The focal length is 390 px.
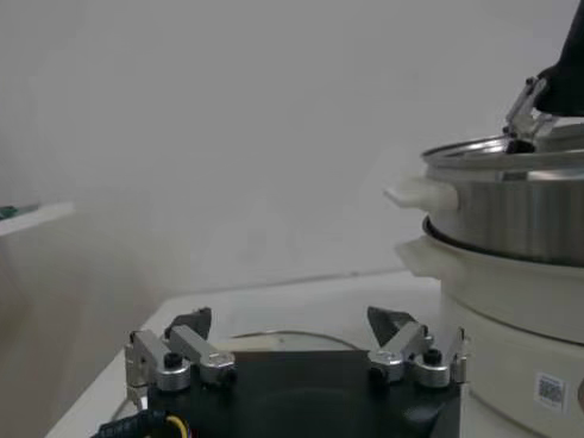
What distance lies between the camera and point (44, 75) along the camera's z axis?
0.656 m

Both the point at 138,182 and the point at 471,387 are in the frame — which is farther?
the point at 138,182

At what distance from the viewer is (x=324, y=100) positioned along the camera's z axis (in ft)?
2.131

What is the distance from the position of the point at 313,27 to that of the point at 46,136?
0.502m

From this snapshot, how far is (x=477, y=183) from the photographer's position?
11.53 inches

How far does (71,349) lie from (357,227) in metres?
0.611

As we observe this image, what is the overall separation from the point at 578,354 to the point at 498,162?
5.38 inches

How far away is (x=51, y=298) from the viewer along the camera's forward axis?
2.411ft

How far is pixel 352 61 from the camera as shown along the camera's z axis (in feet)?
2.088

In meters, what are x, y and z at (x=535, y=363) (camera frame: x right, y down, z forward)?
(0.174, 0.103, 0.286)

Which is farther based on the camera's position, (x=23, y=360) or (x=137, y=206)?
(x=23, y=360)

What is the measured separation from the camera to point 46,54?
2.131 ft

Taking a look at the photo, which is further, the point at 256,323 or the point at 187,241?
the point at 187,241

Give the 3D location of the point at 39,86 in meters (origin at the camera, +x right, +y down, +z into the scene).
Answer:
(-0.445, -0.234, 0.660)

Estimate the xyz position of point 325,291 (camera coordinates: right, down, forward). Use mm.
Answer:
(54, 119, 651)

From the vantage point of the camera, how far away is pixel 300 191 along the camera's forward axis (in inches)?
26.81

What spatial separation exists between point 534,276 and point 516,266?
0.49 inches

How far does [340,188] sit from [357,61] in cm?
20.7

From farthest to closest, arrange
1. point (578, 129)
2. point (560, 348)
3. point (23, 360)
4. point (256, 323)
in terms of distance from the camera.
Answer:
1. point (23, 360)
2. point (256, 323)
3. point (578, 129)
4. point (560, 348)

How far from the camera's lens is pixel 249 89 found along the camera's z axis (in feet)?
2.134

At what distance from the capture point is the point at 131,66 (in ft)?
2.128

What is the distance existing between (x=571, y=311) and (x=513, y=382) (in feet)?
0.258

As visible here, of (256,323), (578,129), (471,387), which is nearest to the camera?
(471,387)
